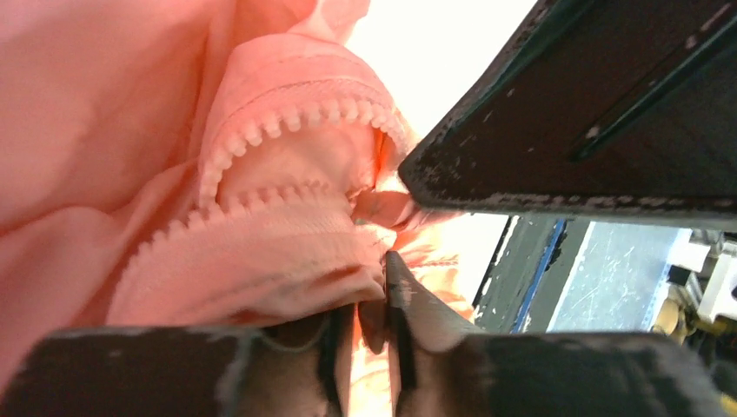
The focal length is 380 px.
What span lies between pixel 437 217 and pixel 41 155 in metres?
0.091

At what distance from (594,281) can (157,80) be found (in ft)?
1.253

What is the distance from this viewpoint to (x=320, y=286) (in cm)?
7.7

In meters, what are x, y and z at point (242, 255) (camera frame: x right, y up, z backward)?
(-0.024, -0.009, -0.070)

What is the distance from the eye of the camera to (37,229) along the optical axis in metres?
0.082

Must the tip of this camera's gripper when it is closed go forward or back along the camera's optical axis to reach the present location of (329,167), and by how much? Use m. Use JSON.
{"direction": "back", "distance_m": 0.065}

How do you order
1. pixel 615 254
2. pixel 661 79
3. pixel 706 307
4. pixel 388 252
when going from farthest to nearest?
pixel 706 307 → pixel 615 254 → pixel 388 252 → pixel 661 79

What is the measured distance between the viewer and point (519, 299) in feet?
0.855

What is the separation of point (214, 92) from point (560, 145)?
82mm

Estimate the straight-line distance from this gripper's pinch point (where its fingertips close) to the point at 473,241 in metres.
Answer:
0.082

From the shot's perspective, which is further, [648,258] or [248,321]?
[648,258]

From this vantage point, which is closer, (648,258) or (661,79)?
(661,79)

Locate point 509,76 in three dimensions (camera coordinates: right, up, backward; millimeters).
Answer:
(27, 27, -76)

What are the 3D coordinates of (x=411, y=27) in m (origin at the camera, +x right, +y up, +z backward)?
(0.014, 0.070, -0.143)

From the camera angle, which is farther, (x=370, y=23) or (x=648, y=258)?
(x=648, y=258)

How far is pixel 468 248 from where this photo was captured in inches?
8.16

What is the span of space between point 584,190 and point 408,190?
0.037 m

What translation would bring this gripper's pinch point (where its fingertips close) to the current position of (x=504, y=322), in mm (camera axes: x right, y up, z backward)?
(91, -59, -107)

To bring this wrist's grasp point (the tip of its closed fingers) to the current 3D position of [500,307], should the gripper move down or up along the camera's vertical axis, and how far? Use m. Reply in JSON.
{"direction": "down", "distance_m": 0.046}

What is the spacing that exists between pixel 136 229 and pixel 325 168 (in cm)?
4.8

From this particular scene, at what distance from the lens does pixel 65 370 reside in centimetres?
3.1

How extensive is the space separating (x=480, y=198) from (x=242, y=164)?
0.049 m

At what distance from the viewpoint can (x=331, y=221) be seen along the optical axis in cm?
8.0

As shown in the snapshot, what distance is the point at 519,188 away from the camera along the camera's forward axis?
2.90 inches

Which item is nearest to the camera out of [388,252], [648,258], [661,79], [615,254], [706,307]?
[661,79]

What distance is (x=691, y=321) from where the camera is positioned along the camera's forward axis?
2.333ft

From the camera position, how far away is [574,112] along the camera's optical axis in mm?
68
